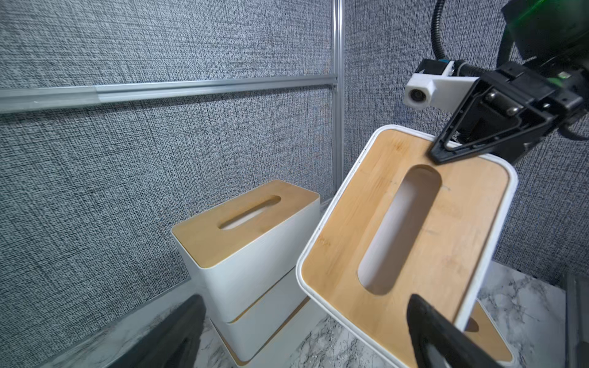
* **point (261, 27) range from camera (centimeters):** 58.9
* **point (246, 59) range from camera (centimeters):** 58.5
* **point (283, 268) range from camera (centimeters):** 32.0
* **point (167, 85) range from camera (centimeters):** 44.9
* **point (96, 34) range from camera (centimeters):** 39.0
